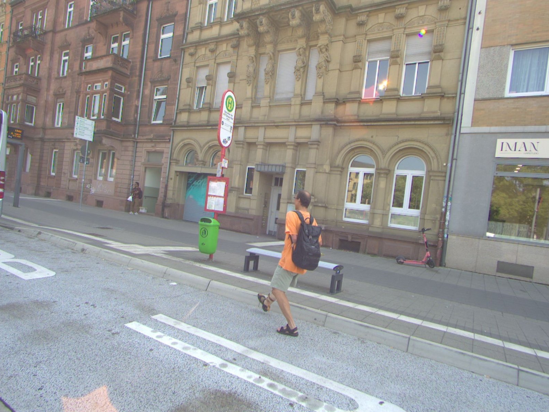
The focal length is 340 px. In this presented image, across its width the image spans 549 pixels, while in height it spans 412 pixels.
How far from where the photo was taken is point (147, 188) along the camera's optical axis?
19894 millimetres

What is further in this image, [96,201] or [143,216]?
[96,201]

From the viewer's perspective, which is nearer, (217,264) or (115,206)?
(217,264)

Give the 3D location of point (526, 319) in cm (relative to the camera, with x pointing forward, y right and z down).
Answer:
(587, 434, 188)

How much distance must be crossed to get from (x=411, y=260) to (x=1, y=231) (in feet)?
38.0

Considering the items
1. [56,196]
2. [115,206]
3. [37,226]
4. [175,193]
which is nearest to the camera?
[37,226]

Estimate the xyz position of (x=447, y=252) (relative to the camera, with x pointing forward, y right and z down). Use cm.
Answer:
(1133, 574, 149)

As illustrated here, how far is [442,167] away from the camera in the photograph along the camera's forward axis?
11.6 meters

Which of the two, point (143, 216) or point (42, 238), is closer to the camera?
point (42, 238)

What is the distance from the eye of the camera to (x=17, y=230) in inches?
342

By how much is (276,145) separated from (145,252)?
913cm

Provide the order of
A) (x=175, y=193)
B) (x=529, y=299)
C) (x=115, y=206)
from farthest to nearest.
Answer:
(x=115, y=206) → (x=175, y=193) → (x=529, y=299)

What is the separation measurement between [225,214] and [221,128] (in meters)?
1.73

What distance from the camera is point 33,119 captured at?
1018 inches

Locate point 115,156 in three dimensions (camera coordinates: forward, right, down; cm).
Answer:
(2368, -1118, -337)

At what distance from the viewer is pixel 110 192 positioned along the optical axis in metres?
20.6

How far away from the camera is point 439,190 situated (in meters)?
11.7

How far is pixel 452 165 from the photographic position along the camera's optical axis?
11512mm

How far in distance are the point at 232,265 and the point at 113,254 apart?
2.36 meters

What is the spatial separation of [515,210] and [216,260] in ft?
46.7

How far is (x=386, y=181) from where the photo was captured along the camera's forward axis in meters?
12.7

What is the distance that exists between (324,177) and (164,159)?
9.63m

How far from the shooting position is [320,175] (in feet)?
44.4
